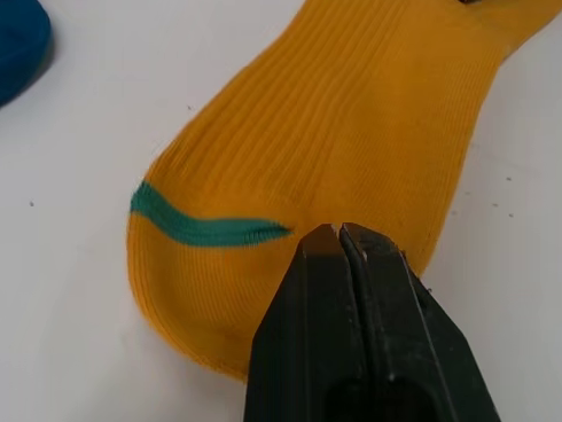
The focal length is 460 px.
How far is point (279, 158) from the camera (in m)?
0.117
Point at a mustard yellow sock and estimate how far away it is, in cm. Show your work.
Position in the image: (345, 125)
Endpoints: (250, 65), (445, 212)
Size in the image = √((445 - 250)² + (212 - 65)²) = 244 px
True size ≈ 7.0 cm
Distance from the camera = focal length × true size / size in the image = 460 × 7.0 / 244 = 13.2 cm
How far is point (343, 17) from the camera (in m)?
0.154
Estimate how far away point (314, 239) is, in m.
0.085
